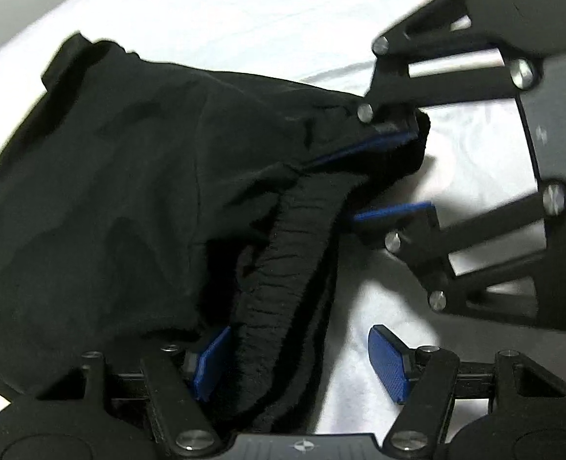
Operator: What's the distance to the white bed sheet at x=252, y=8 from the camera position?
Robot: 32.1cm.
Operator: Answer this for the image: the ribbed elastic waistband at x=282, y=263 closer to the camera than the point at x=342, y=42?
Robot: yes
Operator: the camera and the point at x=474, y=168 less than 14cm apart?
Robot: no
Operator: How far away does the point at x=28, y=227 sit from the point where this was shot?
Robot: About 21.1cm from the camera.
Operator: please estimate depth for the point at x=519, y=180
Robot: It's roughly 17.9cm from the lens.
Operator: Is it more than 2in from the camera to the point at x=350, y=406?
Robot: yes
